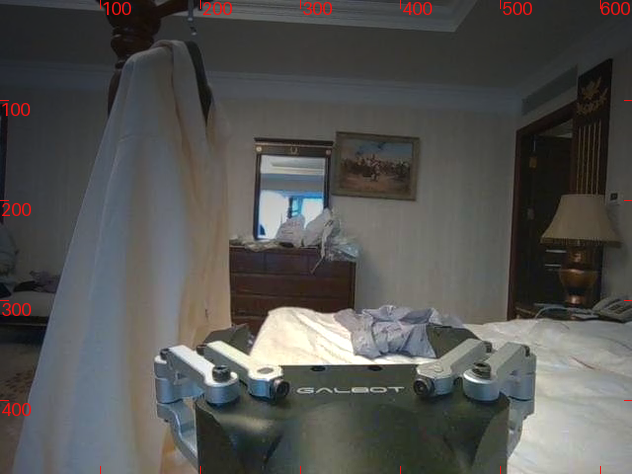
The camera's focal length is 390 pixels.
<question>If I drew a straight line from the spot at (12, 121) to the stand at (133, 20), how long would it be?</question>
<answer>about 4.01m</answer>
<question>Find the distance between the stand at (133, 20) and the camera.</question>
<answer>about 0.67m</answer>
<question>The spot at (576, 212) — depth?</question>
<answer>about 2.42m</answer>
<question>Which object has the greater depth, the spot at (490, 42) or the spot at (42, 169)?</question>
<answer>the spot at (42, 169)</answer>
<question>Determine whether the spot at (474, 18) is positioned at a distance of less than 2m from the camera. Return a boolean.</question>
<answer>false</answer>
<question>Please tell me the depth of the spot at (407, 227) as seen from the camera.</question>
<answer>about 3.77m</answer>
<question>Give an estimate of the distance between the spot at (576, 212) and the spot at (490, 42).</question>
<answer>about 1.45m</answer>
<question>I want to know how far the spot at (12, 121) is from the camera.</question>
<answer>about 3.66m</answer>
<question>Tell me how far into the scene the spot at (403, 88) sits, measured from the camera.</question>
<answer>about 3.75m</answer>
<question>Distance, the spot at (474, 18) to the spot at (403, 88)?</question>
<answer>about 1.17m</answer>
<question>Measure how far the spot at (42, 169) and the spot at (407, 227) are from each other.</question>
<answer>about 3.53m</answer>
